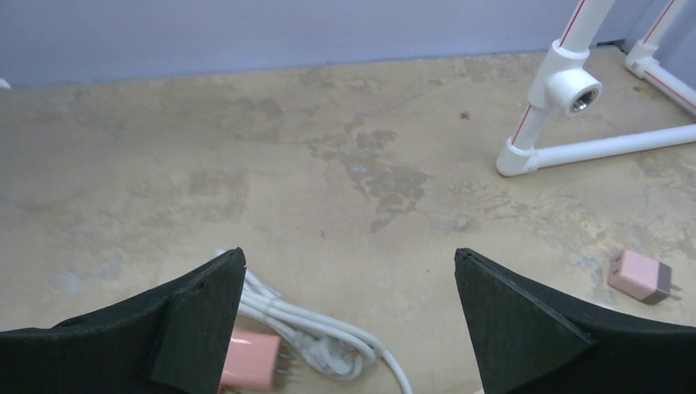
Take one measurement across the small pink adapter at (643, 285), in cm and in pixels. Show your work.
True size ≈ 4.5 cm
Edges: (638, 299), (653, 260)
Apparent size = sqrt((653 - 638)^2 + (299 - 260)^2) = 42 px
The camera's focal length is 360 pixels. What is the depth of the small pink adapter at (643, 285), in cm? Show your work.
Distance from the camera = focal length * true size / apparent size = 360 * 4.5 / 42 = 38.6 cm
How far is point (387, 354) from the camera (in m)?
0.32
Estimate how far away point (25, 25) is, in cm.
50.6
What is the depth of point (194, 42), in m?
0.57
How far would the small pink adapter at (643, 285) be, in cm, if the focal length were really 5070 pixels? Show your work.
Distance from the camera = focal length * true size / apparent size = 5070 * 4.5 / 42 = 543.2 cm
